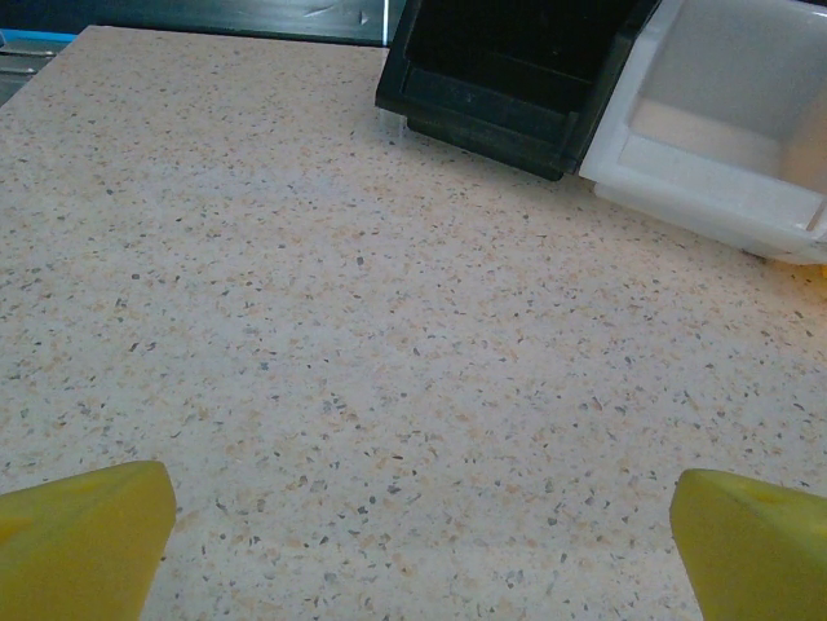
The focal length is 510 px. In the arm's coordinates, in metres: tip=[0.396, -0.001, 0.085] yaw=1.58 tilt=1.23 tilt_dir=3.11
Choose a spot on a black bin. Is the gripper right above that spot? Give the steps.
Black bin: pixel (489, 100)
Where the gripper would land: (395, 597)
Gap right in the image ≈ 0.038 m
Gap up in the image ≈ 0.224 m
Image right, in the arm's axes = (cos(yaw), sin(yaw)) = (cos(1.58), sin(1.58)) = (-0.009, 1.000)
Image up, in the arm's axes = (-sin(yaw), cos(yaw)) = (-1.000, -0.009)
Move = gap right * image right + gap up * image up = 0.038 * (-0.009, 1.000) + 0.224 * (-1.000, -0.009) = (-0.224, 0.036) m
Target = tip + move = (0.396, -0.001) + (-0.224, 0.036) = (0.172, 0.035) m
Distance to move = sqrt((-0.224)^2 + 0.036^2) = 0.227 m
Lined up (within 0.02 m)? 0.227 >= 0.02, so no
